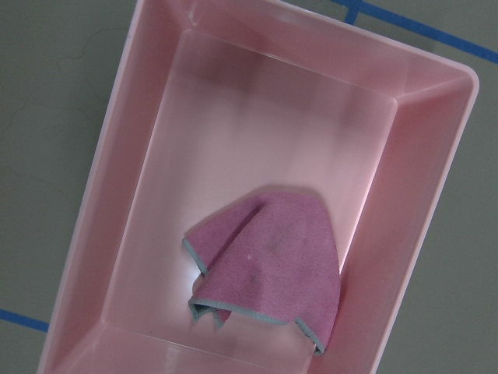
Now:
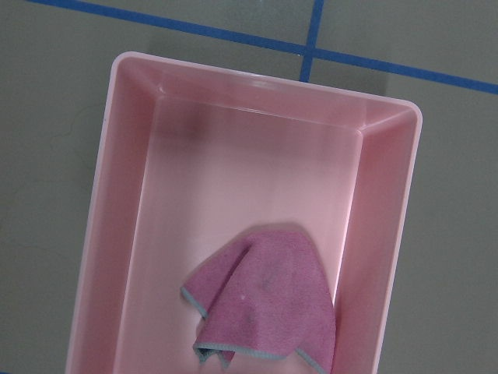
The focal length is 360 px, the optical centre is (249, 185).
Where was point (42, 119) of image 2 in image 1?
[52, 36]
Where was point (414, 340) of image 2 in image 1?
[414, 324]
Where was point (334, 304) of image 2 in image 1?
[340, 277]
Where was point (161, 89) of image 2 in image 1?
[190, 17]
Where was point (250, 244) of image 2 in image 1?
[263, 203]
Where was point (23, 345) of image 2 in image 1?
[8, 279]
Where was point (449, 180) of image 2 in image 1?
[478, 165]
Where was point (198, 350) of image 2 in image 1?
[194, 306]
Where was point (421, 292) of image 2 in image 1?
[429, 276]
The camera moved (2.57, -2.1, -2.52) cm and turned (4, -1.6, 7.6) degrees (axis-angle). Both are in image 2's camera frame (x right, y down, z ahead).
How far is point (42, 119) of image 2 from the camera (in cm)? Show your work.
Match in image 1: (52, 36)
Lens distortion: small
Without the rotation = (52, 36) rotated by (-4, 1.6, -7.6) degrees = (54, 92)
Disparity in y = 92 - 119 = -27 px
Pixels from centre = 92 - 185 = -93 px
Depth = (focal length * move down - pixels from centre * move ahead) / disparity = (360 * (-2.1) - (-93) * (-2.52)) / (-27) = (-756 - 234.36) / (-27) = -990.36 / (-27) = 36.7 cm
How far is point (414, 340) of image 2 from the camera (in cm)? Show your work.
Match in image 1: (414, 324)
Lens distortion: small
Without the rotation = (414, 324) rotated by (-4, 1.6, -7.6) degrees = (451, 331)
Disparity in x = 451 - 414 = 37 px
Pixels from centre = 451 - 249 = 202 px
Depth = (focal length * move right - pixels from centre * move ahead) / disparity = (360 * 2.57 - 202 * (-2.52)) / 37 = (925.2 - (-509.04)) / 37 = 1434.24 / 37 = 38.8 cm
